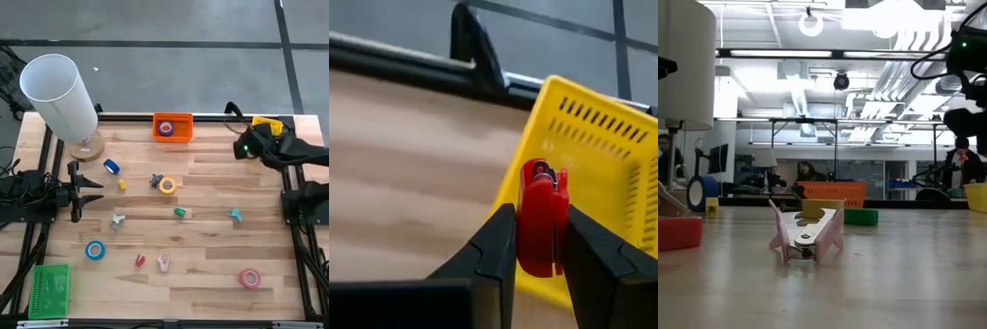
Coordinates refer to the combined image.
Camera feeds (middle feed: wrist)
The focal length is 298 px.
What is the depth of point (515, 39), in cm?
152.3
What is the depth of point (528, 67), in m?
1.454
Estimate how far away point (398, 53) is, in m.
0.255
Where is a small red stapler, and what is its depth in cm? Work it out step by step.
Pixel: (539, 214)
Edges: (543, 158), (543, 277)
Apparent size = 277 - 158 = 119 px
Real size ≈ 4.0 cm
Distance = focal length * real size / apparent size = 298 * 4.0 / 119 = 10.0 cm
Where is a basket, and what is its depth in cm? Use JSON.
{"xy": [617, 174], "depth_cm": 26.6}
